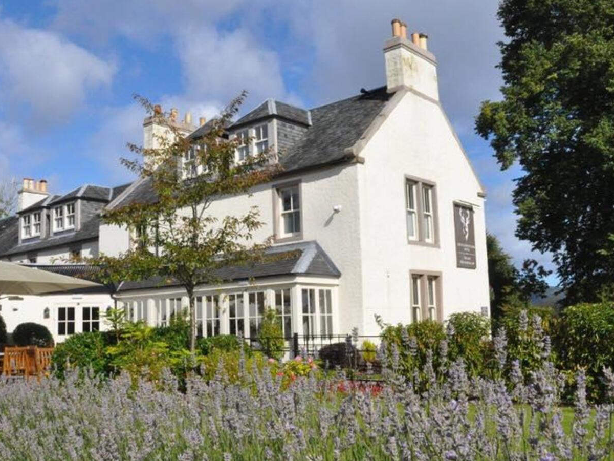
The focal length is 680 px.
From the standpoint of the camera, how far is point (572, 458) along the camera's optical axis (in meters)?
2.97

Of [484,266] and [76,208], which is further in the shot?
[76,208]

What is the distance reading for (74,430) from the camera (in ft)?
18.2

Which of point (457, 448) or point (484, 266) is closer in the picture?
point (457, 448)

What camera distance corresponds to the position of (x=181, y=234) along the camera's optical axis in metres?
12.8

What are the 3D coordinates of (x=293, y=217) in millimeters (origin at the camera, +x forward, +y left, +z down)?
(21189, 427, -406)

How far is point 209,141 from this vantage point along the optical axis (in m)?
13.2

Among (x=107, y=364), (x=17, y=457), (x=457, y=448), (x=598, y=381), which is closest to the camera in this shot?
(x=457, y=448)

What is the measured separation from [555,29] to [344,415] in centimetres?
2194

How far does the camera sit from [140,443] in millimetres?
4573

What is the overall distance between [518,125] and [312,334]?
30.9ft

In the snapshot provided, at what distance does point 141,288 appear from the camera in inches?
941

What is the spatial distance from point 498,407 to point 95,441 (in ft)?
9.48

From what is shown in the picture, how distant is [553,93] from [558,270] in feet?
19.4

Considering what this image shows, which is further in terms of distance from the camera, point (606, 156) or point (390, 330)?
point (606, 156)

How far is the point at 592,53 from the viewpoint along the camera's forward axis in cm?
2022

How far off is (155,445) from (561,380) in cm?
258

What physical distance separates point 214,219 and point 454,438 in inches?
472

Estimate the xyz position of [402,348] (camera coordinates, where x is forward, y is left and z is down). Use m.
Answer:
(11.28, -1.56, 1.94)

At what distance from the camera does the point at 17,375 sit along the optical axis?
42.2 feet

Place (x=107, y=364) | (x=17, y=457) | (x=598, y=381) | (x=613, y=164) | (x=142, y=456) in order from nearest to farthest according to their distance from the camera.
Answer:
(x=142, y=456)
(x=17, y=457)
(x=598, y=381)
(x=107, y=364)
(x=613, y=164)

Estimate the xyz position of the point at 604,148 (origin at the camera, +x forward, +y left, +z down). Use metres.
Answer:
(19.33, -8.26, -2.27)

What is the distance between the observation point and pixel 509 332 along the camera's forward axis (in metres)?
10.4
